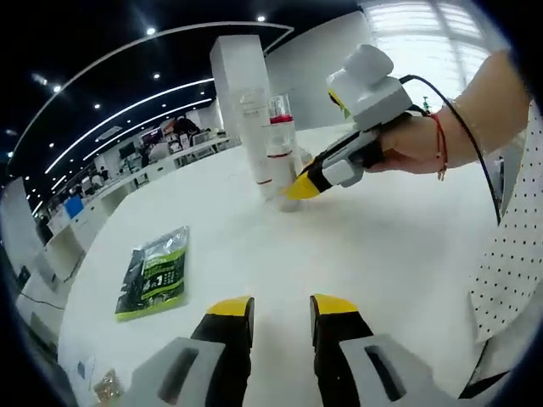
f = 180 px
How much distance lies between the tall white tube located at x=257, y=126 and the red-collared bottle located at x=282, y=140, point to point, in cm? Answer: Approximately 4.2cm.
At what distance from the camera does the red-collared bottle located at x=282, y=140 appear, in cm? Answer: Approximately 24.4cm.
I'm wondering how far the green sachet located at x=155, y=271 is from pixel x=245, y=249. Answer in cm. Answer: Approximately 12.8cm.
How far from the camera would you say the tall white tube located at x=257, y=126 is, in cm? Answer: Approximately 23.9cm.
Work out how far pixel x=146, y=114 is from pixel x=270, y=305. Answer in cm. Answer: Approximately 607.2cm.
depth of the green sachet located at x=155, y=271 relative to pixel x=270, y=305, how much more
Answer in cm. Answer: Approximately 5.0cm.
